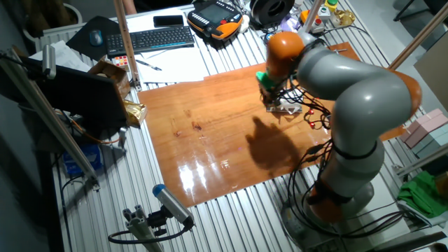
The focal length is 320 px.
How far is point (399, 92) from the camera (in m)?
0.70
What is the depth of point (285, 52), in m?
0.99
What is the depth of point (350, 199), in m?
0.91
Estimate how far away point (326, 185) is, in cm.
92.9
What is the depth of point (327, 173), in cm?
92.8
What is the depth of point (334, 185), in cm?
90.6
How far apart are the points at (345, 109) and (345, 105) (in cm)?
1.0
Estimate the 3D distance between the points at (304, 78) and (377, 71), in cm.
18.8
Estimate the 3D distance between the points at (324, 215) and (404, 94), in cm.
43.3
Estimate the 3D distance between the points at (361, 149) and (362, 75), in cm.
18.6
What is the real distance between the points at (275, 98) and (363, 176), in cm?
53.2
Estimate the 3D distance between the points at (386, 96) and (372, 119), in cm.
6.0
